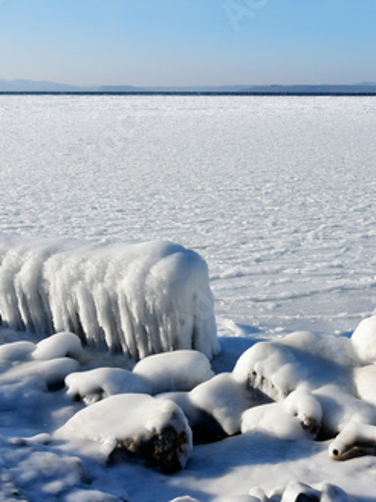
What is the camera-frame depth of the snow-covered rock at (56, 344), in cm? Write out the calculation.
Opposite edges: (31, 354), (82, 351)
Actual size across the line of sight ~ 35.6 cm
Size in pixels = sqrt((82 - 31)**2 + (354 - 351)**2) = 51 px
Focal length ~ 620 px
Distance = focal length * actual size / size in pixels = 620 * 35.6 / 51 = 432.8 cm
